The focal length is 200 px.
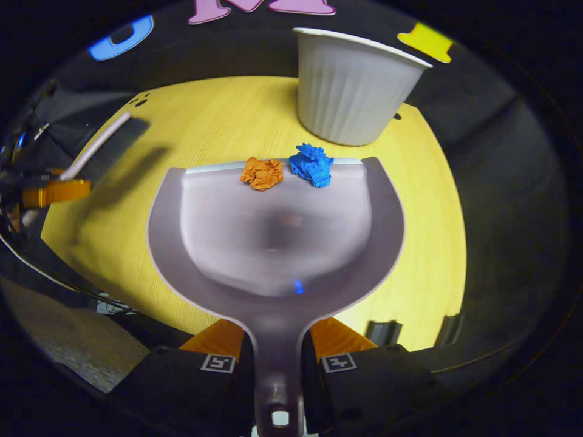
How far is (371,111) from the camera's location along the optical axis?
201 mm

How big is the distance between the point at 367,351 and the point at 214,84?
609 mm

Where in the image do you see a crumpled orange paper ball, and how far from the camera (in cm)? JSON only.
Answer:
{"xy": [262, 173], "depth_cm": 17.5}

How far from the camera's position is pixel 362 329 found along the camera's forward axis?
18.0cm

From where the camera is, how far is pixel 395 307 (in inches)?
7.47

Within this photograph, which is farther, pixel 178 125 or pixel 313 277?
pixel 178 125

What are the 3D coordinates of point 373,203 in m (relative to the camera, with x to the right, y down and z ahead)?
(0.078, -0.017, 0.173)

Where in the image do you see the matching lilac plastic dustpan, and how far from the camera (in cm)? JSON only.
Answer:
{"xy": [275, 243], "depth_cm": 16.9}

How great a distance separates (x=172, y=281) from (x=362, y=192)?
7.29 inches

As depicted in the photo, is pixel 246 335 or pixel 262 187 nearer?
pixel 246 335

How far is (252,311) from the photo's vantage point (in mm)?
121

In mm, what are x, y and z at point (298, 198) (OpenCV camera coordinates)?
(7, -21, 178)

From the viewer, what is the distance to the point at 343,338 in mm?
87

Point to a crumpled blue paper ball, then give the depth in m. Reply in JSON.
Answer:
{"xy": [312, 164], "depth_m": 0.169}

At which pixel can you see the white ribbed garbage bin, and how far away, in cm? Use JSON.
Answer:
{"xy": [351, 91], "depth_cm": 17.5}

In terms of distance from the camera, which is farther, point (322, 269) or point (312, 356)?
point (322, 269)

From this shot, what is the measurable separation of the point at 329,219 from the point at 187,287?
13.6cm

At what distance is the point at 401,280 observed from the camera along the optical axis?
0.668 feet

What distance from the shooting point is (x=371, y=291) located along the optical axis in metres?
0.11

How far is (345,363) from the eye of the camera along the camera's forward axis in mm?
59

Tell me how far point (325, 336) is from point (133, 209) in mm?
312
